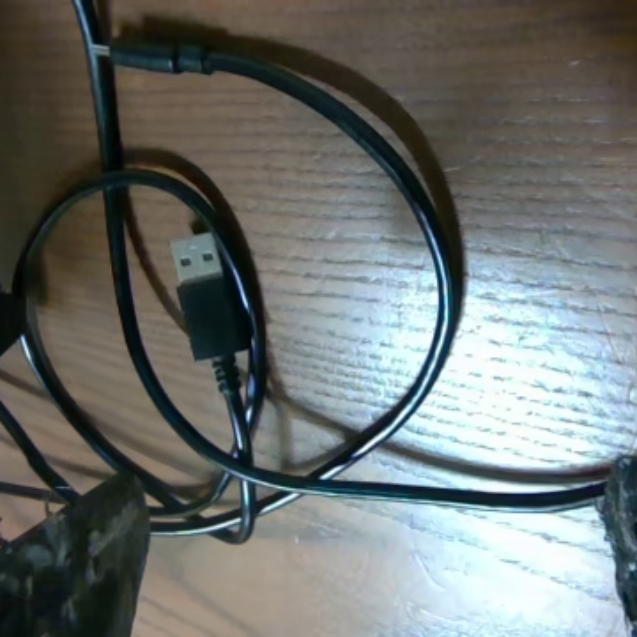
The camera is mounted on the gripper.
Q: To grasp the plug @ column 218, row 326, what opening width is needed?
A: About 1.5 cm.
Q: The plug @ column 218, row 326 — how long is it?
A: Roughly 3.4 cm at its longest.
